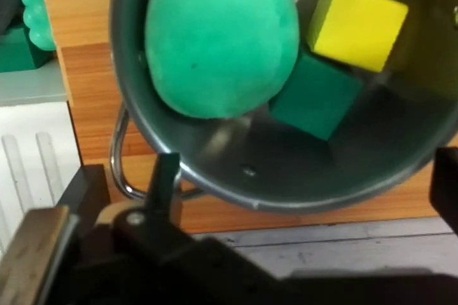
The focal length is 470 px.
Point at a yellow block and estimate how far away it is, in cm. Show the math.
Pixel: (362, 28)
Edges: (314, 13), (396, 40)
Size in the image = √((396 - 314)² + (40 - 13)²) = 86 px
Actual size ≈ 3.6 cm
Distance from the camera = focal length · actual size / size in the image = 470 · 3.6 / 86 = 19.7 cm
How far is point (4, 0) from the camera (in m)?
0.29
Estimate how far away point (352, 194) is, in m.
0.19
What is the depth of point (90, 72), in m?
0.23
